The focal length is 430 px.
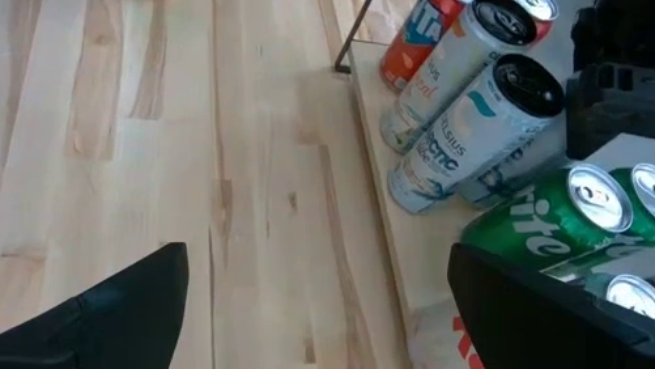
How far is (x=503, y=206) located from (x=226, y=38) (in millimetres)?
351

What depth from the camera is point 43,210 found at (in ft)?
1.108

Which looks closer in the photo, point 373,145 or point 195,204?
point 195,204

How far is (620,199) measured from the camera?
326 mm

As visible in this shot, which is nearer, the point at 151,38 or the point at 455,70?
the point at 455,70

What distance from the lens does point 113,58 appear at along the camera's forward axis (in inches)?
16.95

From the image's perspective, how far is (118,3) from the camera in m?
0.467

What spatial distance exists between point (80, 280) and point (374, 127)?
1.005 feet

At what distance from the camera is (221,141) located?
42.8 cm

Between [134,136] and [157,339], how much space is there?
359 mm

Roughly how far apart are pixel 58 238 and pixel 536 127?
0.371 m

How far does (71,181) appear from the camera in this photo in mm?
357

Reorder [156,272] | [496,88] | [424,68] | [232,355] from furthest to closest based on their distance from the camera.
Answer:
[424,68] → [232,355] → [496,88] → [156,272]

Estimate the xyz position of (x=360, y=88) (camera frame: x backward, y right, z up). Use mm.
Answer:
(-466, 34, 103)

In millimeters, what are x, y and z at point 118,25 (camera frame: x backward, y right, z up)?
(-453, -231, 176)

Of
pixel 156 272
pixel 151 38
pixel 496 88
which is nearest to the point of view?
pixel 156 272

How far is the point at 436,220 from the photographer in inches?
16.28

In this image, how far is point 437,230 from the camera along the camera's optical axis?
0.409 metres

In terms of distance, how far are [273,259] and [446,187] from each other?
0.164m

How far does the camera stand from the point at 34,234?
326 millimetres

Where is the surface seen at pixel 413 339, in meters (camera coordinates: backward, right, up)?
(-0.346, 0.069, -0.125)

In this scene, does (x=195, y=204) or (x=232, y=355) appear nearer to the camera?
(x=232, y=355)

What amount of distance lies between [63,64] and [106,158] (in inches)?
4.68
